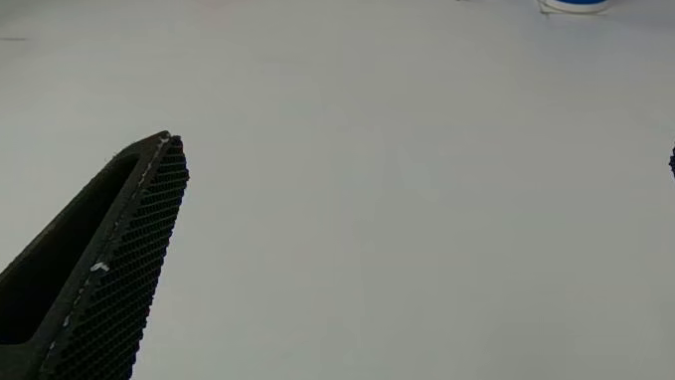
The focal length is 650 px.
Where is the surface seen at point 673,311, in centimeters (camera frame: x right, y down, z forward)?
(14.3, 5.2, 26.7)

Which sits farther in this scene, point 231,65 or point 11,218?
point 231,65

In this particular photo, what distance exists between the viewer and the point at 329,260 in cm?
29.6

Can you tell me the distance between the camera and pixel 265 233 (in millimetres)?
311

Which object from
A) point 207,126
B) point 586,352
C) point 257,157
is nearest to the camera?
point 586,352

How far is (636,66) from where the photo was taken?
428 millimetres

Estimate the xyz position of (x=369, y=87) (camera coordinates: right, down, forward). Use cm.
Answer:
(2.1, -6.6, 41.1)

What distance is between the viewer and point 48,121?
0.386 metres

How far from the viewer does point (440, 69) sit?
0.428 meters

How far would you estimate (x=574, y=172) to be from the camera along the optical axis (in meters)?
0.341

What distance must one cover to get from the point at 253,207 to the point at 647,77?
27.7cm

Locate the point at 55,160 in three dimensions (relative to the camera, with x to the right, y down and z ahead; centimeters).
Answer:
(-15.1, -1.6, 35.7)

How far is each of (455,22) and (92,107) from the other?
26.2 centimetres

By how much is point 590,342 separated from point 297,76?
250mm

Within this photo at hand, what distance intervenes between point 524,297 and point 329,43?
25.0 cm

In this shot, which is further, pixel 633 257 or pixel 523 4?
pixel 523 4

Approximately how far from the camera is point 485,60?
0.437m

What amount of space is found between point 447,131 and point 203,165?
0.139 m

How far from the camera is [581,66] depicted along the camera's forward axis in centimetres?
42.8

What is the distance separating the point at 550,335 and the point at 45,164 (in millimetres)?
270

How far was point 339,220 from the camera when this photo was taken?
31.6cm

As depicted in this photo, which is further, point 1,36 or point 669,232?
point 1,36

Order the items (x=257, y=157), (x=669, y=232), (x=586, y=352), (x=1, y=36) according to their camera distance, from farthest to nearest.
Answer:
(x=1, y=36) → (x=257, y=157) → (x=669, y=232) → (x=586, y=352)
